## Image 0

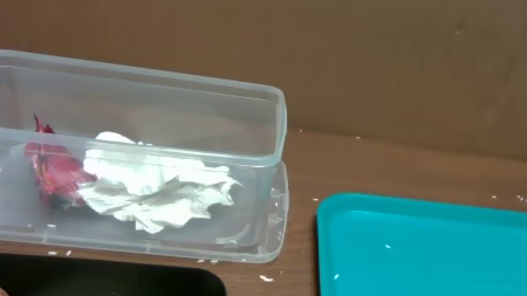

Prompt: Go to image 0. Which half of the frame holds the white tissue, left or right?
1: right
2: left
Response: 2

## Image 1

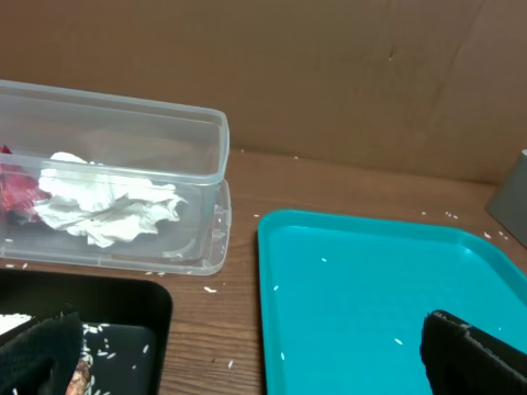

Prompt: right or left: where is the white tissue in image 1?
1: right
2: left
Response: 2

